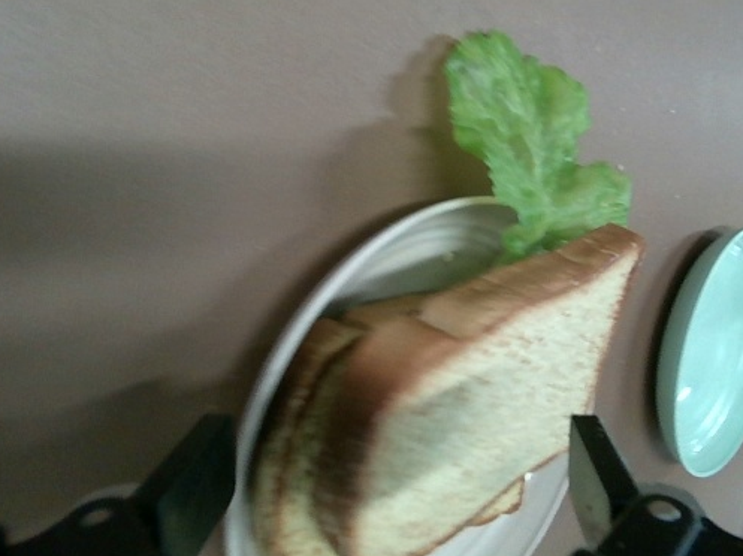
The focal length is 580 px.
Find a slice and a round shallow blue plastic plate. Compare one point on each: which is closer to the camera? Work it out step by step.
Slice: pixel (429, 432), depth ≈ 18.1 cm
Round shallow blue plastic plate: pixel (719, 344), depth ≈ 48.7 cm
Compare the depths: 18.1 < 48.7
Closer: slice
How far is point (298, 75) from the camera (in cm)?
19.8
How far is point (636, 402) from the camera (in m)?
0.406
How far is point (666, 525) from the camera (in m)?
0.100
